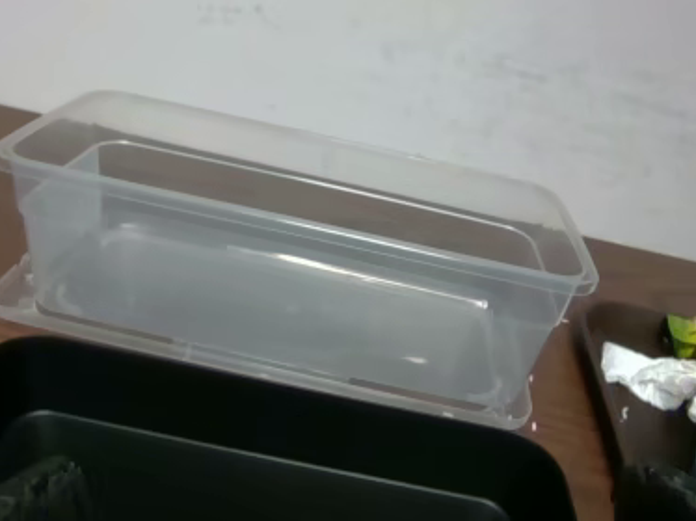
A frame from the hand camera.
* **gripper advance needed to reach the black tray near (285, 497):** 14 centimeters
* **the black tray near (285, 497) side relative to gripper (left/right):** left
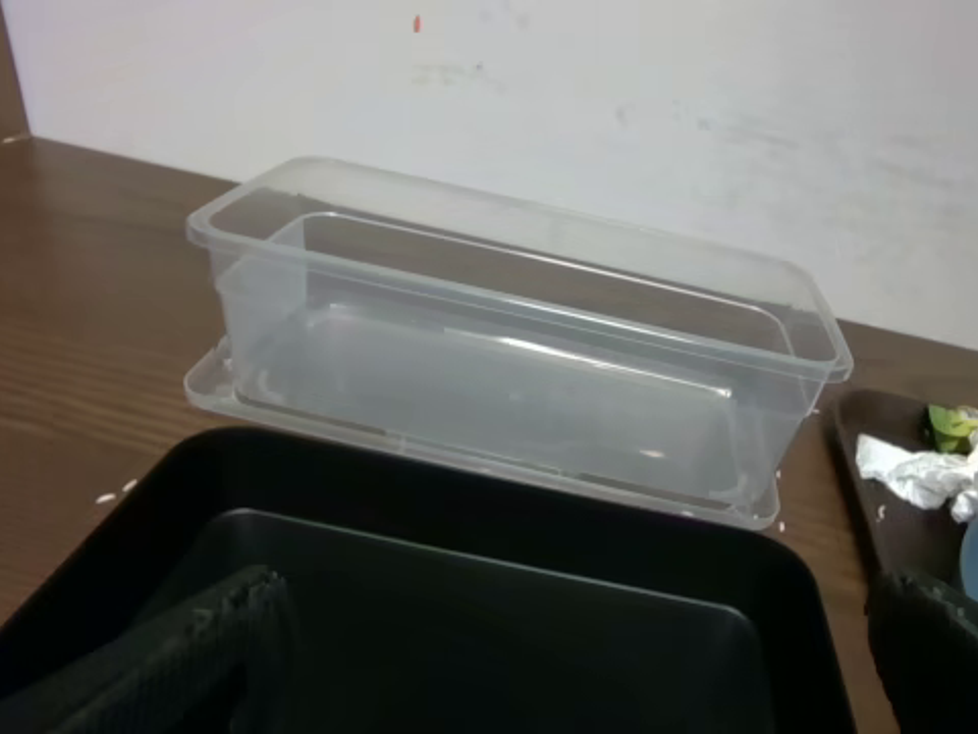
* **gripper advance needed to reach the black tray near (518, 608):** 14 centimeters
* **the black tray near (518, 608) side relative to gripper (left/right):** left
